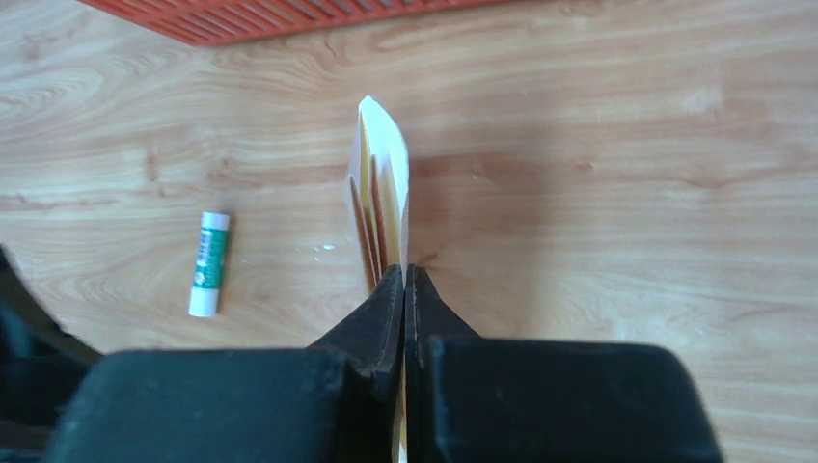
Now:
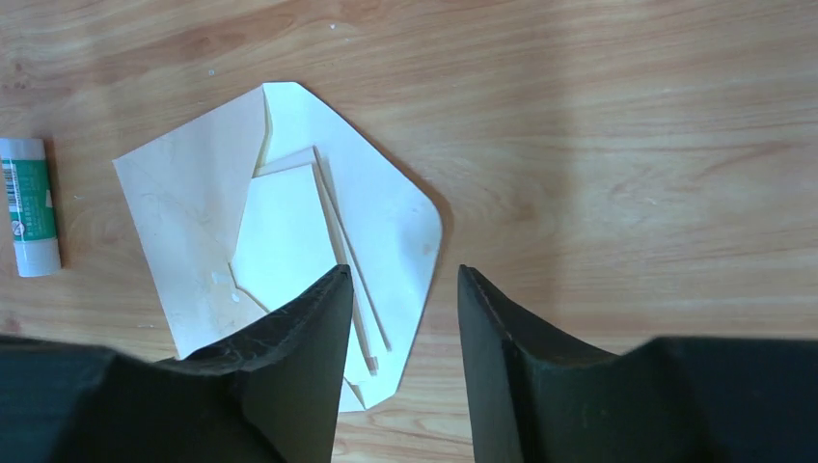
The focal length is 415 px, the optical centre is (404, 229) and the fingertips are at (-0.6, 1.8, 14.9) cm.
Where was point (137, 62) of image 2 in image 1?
[319, 175]
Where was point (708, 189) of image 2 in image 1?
[740, 329]
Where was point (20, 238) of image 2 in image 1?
[198, 286]
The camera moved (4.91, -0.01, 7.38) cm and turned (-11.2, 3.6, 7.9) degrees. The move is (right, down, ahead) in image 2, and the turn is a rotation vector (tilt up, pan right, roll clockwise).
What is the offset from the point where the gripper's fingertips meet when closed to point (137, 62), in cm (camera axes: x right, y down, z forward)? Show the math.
Same point in image 1: (319, 175)
Lens distortion: small
Without the rotation = (319, 175) rotated by (11.2, -3.6, -7.9) degrees = (274, 103)
Parallax in x = 274 − 137 = 137 px
Pixels from centre = 274 − 404 = -130 px
Depth = (focal length × move right − pixels from centre × move ahead) / parallax = (415 × 4.91 − (-130) × 7.38) / 137 = (2037.65 − (-959.4)) / 137 = 2997.05 / 137 = 21.9 cm
Right of the camera ≈ -14.3 cm
Down from the camera ≈ -8.9 cm
Offset = (right, down, depth) − fingertips = (-14.3, -8.9, 21.9) − (-0.6, 1.8, 14.9) = (-13.7, -10.7, 7.0) cm
Would the fingertips close on that exact spot? no
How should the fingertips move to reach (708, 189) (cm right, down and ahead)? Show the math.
Same point in image 1: (740, 329)
Lens distortion: small
Without the rotation = (740, 329) rotated by (11.2, -3.6, -7.9) degrees = (698, 202)
Parallax in y = 202 − 189 = 13 px
Pixels from centre = 202 − 229 = -27 px
Depth = (focal length × move down − pixels from centre × move ahead) / parallax = (415 × (-0.01) − (-27) × 7.38) / 13 = (-4.15 − (-199.26)) / 13 = 195.11 / 13 = 15.0 cm
Right of the camera = (x − centre x) × depth / focal length = (708 − 404) × 15.0 / 415 = 11.0 cm
Down from the camera = (y − centre y) × depth / focal length = (189 − 229) × 15.0 / 415 = -1.4 cm
Offset = (right, down, depth) − fingertips = (11.0, -1.4, 15.0) − (-0.6, 1.8, 14.9) = (11.6, -3.2, 0.1) cm
Would the fingertips close on that exact spot? no
